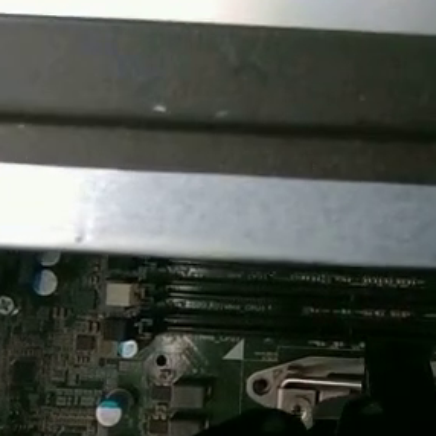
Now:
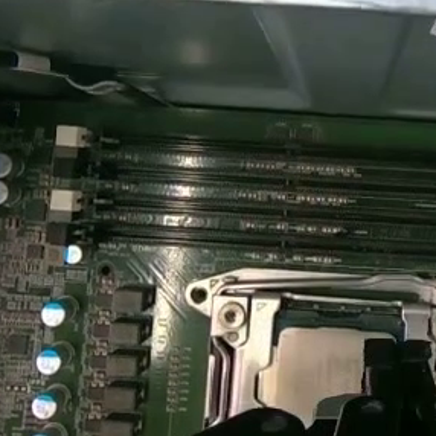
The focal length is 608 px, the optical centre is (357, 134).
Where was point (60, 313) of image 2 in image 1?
[116, 412]
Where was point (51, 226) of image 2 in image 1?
[107, 321]
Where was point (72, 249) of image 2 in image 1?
[128, 343]
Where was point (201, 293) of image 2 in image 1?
[264, 383]
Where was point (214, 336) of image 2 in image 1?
hidden
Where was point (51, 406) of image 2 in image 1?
out of view
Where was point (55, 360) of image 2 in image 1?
out of view
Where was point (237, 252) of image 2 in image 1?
[300, 339]
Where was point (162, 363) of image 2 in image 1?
out of view
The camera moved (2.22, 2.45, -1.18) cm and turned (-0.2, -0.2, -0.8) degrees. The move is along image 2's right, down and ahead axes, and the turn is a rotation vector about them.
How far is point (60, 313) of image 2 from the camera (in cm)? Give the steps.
Same point in image 1: (116, 412)
Lens distortion: small
Without the rotation = (116, 412) rotated by (0.2, 0.2, 0.8) degrees = (115, 406)
Disparity in y = 406 - 313 = 93 px
Pixels from centre = 406 - 134 = 272 px
Depth = (focal length * move down - pixels from centre * move ahead) / disparity = (608 * 2.45 - 272 * (-1.18)) / 93 = (1489.6 - (-320.96)) / 93 = 1810.56 / 93 = 19.5 cm
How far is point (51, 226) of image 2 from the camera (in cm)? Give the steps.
Same point in image 1: (107, 321)
Lens distortion: small
Without the rotation = (107, 321) rotated by (0.2, 0.2, 0.8) degrees = (107, 315)
Disparity in y = 315 - 226 = 89 px
Pixels from centre = 315 - 134 = 181 px
Depth = (focal length * move down - pixels from centre * move ahead) / disparity = (608 * 2.45 - 181 * (-1.18)) / 89 = (1489.6 - (-213.58)) / 89 = 1703.18 / 89 = 19.1 cm
